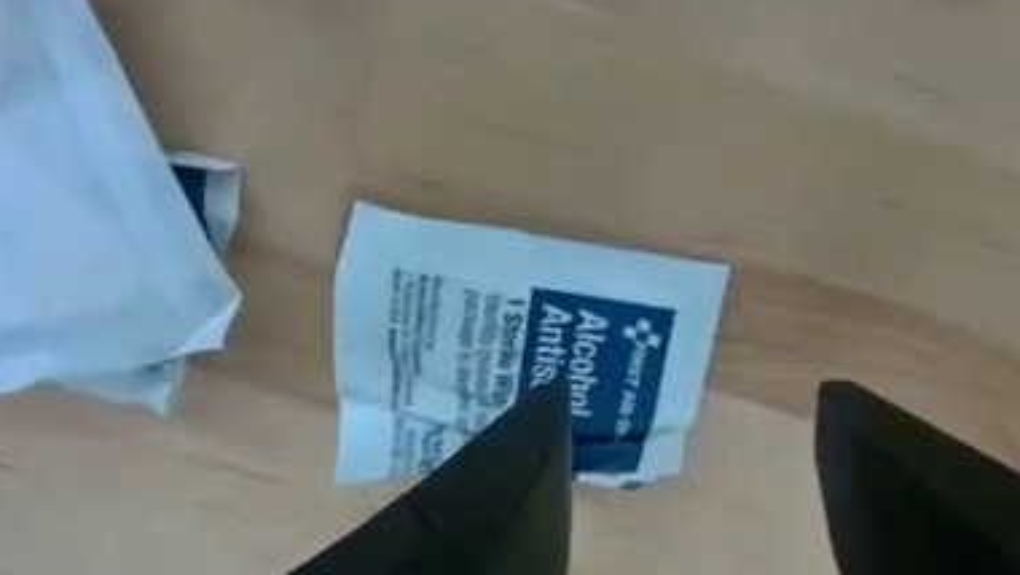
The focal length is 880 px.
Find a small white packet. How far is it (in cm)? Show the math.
Location: (484, 313)
Edge pixels: (335, 340), (698, 401)
Size in the image = sqrt((698 - 335)^2 + (401 - 340)^2) = 368 px
Actual size ≈ 5.1 cm
Depth = focal length * actual size / size in the image = 880 * 5.1 / 368 = 12.2 cm
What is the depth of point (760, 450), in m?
0.128
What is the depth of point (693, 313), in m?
0.115
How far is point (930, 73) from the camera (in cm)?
9.5
